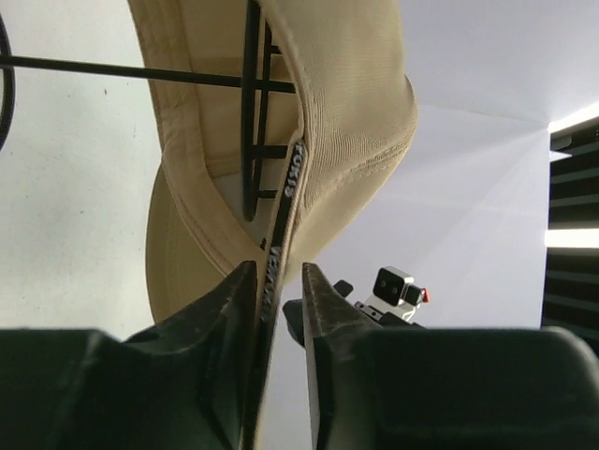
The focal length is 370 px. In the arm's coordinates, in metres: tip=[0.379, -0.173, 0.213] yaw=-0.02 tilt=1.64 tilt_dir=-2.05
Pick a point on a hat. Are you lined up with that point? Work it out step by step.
Hat: at (357, 112)
Going straight down, the gripper lands: left of the image
Gap right in the image ≈ 0.029 m
Gap up in the image ≈ -0.056 m
Image right, in the arm's axes = (cos(yaw), sin(yaw)) = (cos(-0.02), sin(-0.02)) = (1.000, -0.020)
Image up, in the arm's axes = (-sin(yaw), cos(yaw)) = (0.020, 1.000)
Move = gap right × image right + gap up × image up = 0.029 × (1.000, -0.020) + (-0.056) × (0.020, 1.000) = (0.028, -0.057) m
New position = tip + move = (0.379, -0.173) + (0.028, -0.057) = (0.407, -0.230) m
Length of the move = √(0.028² + (-0.057)²) = 0.064 m
Lined up (within 0.02 m)? 0.064 ≥ 0.02, so no
